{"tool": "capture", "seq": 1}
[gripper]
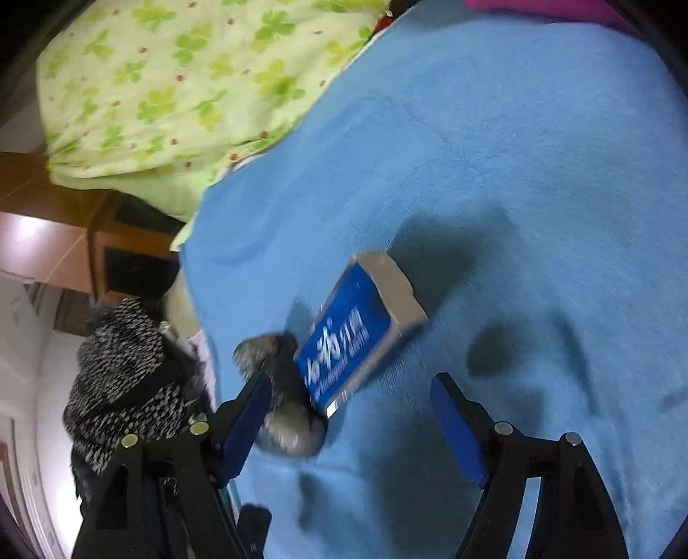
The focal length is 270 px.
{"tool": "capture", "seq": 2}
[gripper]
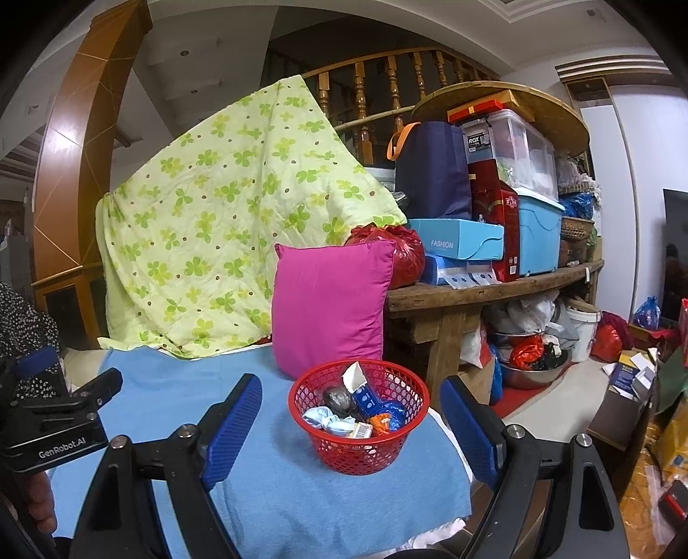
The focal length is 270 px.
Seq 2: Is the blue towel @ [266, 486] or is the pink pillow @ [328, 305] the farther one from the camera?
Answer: The pink pillow
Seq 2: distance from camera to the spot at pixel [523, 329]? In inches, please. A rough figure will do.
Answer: Around 43 inches
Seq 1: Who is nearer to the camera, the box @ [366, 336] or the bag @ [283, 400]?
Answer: The box
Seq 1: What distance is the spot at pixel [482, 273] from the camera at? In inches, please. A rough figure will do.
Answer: Around 5 inches
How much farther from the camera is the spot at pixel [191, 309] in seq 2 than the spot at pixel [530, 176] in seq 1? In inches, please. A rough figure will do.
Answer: 37 inches
